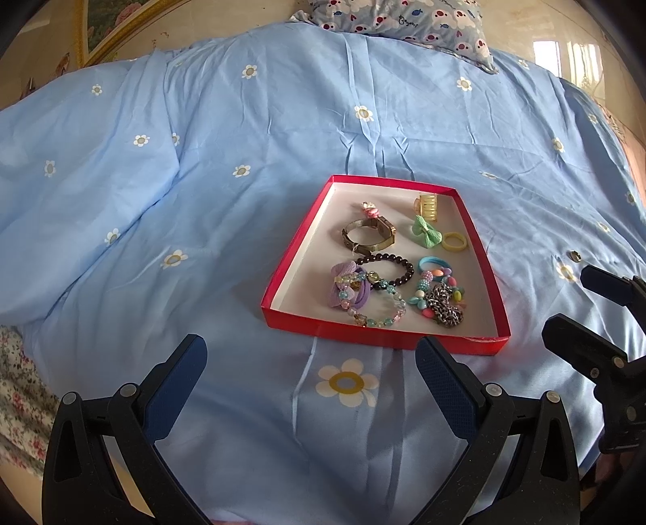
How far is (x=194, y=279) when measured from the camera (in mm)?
313

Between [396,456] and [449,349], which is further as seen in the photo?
[449,349]

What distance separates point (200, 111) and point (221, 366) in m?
0.699

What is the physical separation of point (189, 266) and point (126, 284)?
12.4 centimetres

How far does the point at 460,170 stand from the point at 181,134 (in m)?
0.764

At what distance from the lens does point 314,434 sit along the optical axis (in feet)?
0.465

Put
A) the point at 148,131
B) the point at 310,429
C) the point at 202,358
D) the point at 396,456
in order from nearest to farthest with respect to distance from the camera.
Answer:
the point at 202,358, the point at 396,456, the point at 310,429, the point at 148,131

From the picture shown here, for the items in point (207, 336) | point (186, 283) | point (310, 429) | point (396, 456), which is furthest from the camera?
point (186, 283)

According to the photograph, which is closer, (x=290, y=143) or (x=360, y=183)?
(x=360, y=183)

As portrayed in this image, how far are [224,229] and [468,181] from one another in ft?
1.537

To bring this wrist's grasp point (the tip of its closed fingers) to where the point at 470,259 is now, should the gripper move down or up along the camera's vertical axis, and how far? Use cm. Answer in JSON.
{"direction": "up", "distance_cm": 4.2}

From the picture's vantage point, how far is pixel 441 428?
0.124 m

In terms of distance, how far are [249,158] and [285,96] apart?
188mm

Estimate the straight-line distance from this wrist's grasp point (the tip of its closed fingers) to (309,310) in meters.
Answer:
0.096

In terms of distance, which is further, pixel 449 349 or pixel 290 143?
pixel 290 143

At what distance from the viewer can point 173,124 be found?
1.967 feet

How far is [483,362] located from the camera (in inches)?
6.21

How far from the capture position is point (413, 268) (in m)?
0.256

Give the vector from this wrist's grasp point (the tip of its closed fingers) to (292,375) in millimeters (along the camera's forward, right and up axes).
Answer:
(50, -15, -51)

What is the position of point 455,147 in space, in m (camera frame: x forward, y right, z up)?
(0.484, 0.350, 0.288)

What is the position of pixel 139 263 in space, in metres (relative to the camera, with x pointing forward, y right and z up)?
(0.359, -0.300, 0.003)

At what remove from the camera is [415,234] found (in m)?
0.295

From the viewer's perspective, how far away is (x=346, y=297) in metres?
0.211

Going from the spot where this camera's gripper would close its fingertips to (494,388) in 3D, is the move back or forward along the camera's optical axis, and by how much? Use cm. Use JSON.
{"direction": "back", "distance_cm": 7.0}

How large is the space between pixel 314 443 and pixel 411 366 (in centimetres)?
9.3

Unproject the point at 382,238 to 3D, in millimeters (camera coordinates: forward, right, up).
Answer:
(296, 88, 33)

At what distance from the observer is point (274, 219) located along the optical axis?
1.274ft
